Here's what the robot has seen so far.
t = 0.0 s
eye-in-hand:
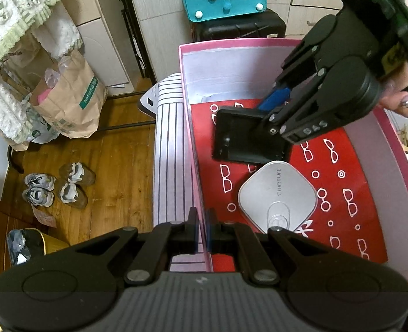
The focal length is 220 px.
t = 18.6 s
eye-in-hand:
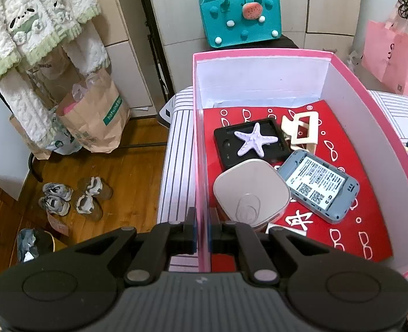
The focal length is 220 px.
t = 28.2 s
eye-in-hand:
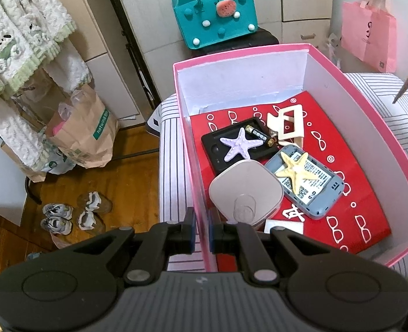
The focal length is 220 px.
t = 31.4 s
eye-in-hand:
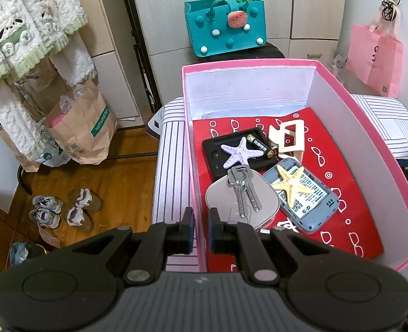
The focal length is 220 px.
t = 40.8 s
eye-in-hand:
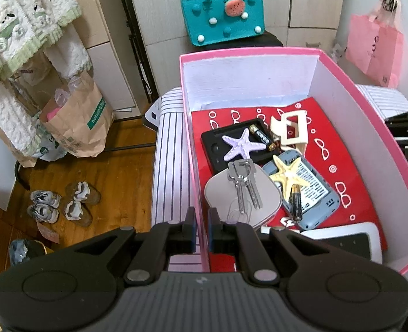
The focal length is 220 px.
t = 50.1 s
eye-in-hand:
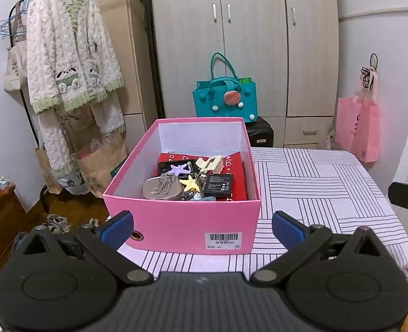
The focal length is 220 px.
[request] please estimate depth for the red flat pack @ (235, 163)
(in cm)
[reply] 47.7
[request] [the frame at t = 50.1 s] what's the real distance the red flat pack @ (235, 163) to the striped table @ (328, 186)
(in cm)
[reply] 21.9
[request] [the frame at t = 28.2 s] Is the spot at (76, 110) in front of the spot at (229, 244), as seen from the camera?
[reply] No.
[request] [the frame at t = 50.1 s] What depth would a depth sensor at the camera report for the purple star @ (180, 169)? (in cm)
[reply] 45.9
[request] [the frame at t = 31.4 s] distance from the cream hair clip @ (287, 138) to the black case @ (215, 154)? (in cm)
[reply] 10.2
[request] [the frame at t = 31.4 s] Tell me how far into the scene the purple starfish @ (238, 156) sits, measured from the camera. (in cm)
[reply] 27.0
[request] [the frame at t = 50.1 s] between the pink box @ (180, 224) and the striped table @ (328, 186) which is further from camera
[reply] striped table
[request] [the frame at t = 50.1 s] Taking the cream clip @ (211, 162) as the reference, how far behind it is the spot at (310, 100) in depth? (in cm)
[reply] 67.2
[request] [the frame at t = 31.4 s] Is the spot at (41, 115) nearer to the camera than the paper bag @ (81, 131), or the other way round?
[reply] paper bag @ (81, 131)
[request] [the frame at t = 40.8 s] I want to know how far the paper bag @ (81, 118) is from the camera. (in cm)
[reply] 81.8
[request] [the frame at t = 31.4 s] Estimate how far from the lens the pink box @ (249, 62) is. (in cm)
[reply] 26.9
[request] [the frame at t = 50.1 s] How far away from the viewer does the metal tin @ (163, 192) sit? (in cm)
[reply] 38.8
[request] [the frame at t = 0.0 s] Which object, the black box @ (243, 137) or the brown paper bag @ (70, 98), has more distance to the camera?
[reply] brown paper bag
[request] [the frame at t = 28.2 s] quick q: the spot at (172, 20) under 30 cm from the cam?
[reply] No.
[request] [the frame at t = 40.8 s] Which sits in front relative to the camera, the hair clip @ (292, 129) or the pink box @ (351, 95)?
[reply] pink box
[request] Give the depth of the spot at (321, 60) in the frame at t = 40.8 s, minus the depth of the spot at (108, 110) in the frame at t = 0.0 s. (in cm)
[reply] -91.1
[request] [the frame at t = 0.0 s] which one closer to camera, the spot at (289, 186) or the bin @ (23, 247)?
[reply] spot at (289, 186)
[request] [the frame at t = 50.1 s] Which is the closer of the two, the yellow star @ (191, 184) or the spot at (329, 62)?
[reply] yellow star @ (191, 184)
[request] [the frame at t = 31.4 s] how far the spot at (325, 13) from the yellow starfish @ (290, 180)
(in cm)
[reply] 109.6
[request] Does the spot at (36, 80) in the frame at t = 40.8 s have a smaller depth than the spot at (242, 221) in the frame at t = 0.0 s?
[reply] No.
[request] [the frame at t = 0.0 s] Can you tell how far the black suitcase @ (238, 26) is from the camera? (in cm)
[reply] 64.5
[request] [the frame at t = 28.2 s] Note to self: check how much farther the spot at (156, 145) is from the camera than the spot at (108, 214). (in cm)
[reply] 17.2
